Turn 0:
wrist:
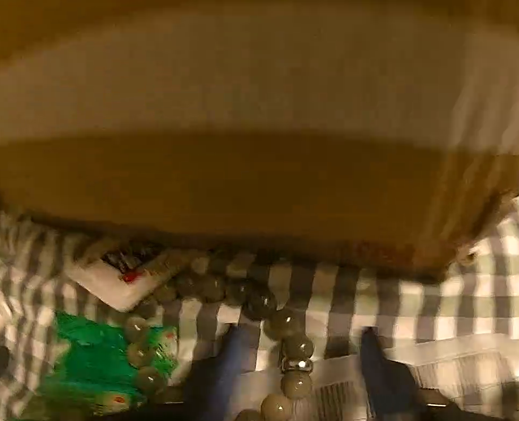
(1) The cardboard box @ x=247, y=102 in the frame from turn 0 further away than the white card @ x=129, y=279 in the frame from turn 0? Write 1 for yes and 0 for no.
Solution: 0
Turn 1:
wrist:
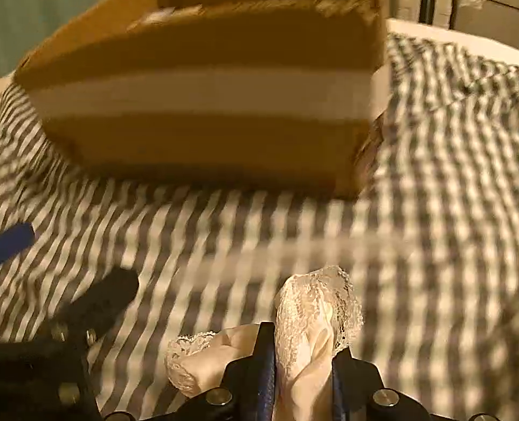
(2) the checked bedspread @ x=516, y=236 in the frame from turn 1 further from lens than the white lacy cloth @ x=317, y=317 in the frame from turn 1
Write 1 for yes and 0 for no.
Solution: 1
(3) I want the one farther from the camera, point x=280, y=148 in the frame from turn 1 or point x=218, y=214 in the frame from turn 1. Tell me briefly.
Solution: point x=218, y=214 in the frame from turn 1
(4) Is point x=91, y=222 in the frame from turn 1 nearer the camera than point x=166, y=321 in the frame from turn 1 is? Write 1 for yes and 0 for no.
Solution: 0
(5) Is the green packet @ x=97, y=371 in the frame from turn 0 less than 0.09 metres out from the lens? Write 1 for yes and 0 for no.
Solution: 0
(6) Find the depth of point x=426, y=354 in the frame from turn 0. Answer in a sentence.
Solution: I'd say 0.111 metres.
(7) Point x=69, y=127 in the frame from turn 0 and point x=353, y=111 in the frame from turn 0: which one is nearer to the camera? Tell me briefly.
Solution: point x=353, y=111 in the frame from turn 0
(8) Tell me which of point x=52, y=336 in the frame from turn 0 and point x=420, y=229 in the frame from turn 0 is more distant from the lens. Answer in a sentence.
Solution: Point x=52, y=336 in the frame from turn 0 is further.
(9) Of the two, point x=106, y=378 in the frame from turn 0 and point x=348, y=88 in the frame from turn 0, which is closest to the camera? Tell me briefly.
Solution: Closer: point x=348, y=88 in the frame from turn 0
